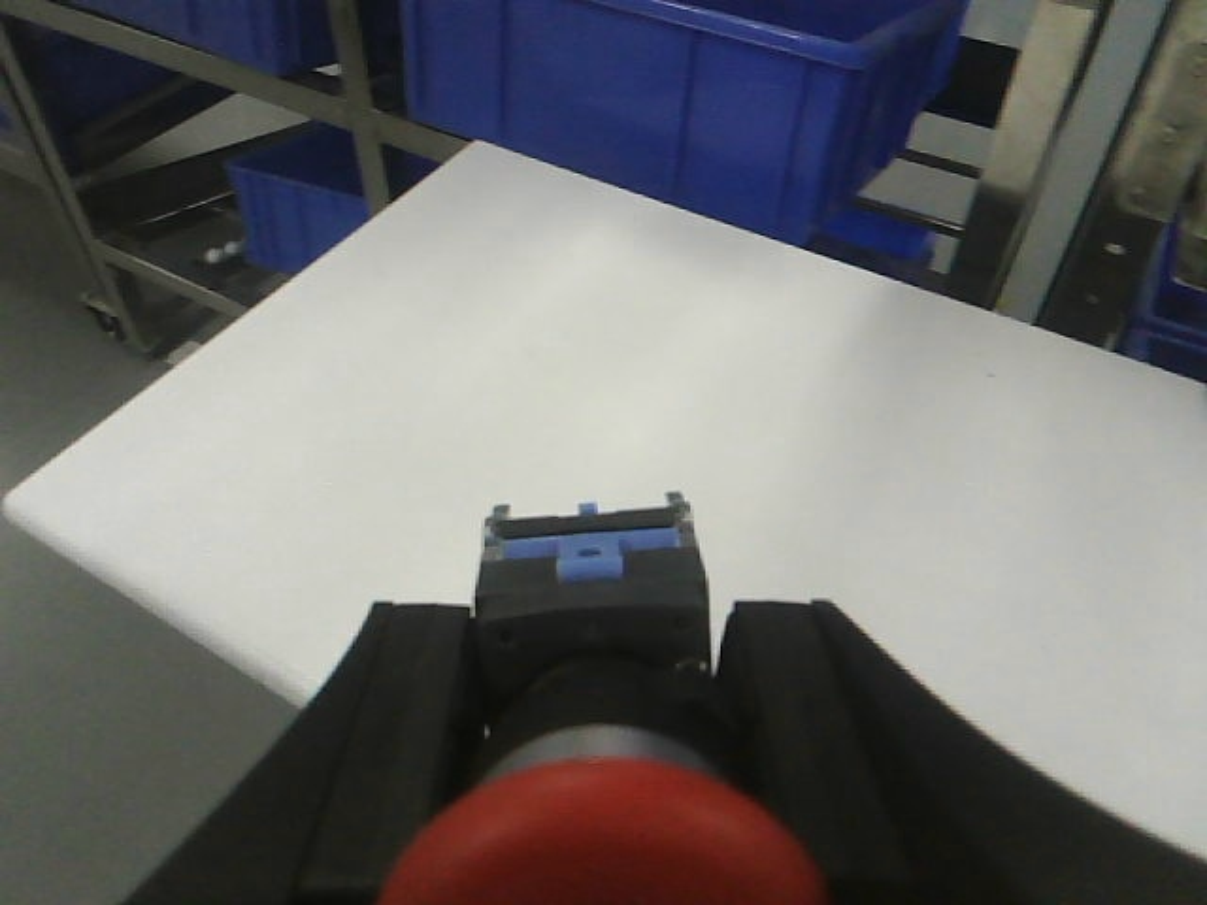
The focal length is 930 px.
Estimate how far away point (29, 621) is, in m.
1.347
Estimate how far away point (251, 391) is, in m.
0.623
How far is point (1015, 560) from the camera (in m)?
0.537
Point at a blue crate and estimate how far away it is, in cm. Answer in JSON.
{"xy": [747, 114], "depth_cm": 79.3}
